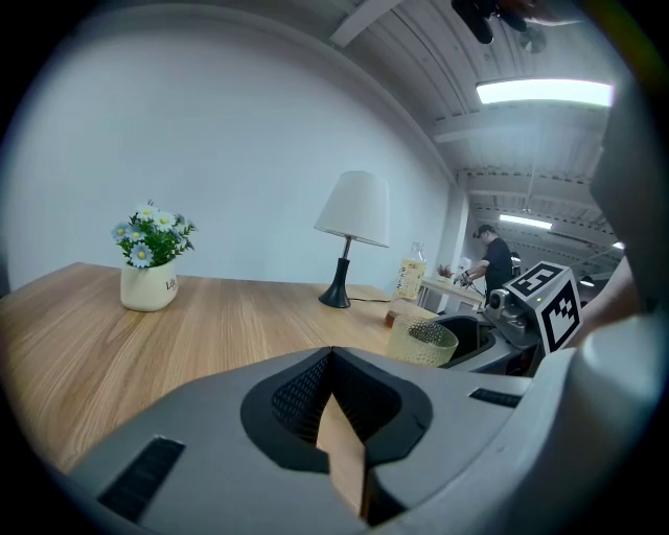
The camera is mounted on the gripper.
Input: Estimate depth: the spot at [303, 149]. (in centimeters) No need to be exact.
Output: 98 centimeters
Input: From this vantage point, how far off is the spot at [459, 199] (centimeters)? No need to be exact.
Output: 240 centimeters
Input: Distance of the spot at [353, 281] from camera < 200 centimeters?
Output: yes
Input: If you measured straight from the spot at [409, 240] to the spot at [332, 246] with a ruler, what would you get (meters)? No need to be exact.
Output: 1.16 meters
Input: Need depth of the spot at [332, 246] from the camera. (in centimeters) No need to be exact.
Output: 131 centimeters
